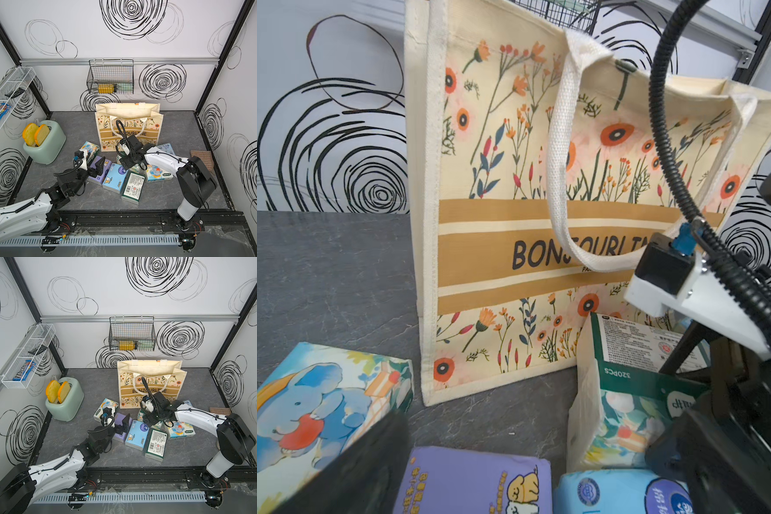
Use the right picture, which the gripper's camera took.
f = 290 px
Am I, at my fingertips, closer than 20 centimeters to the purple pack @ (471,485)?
yes
